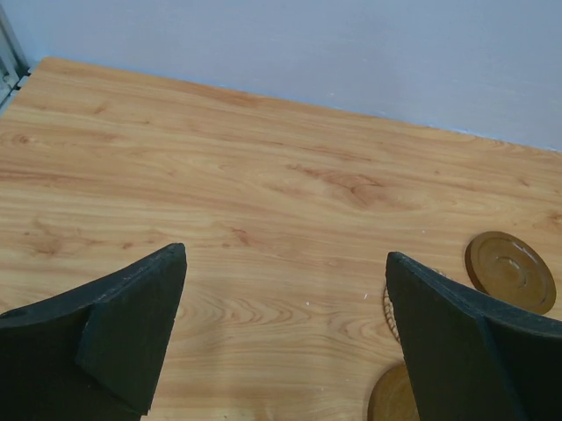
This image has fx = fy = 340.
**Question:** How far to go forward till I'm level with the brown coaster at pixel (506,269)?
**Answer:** 13.5 cm.

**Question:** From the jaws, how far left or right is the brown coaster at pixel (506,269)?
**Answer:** Right by 26.2 cm.

